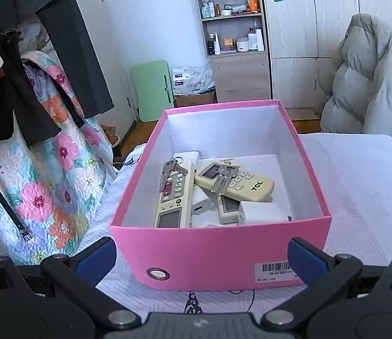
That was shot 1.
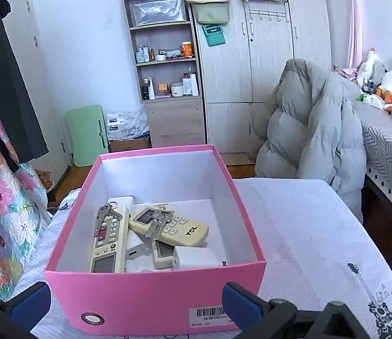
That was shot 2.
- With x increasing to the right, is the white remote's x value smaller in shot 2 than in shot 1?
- Yes.
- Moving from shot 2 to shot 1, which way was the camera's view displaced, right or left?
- Left.
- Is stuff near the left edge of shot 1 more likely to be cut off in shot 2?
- Yes.
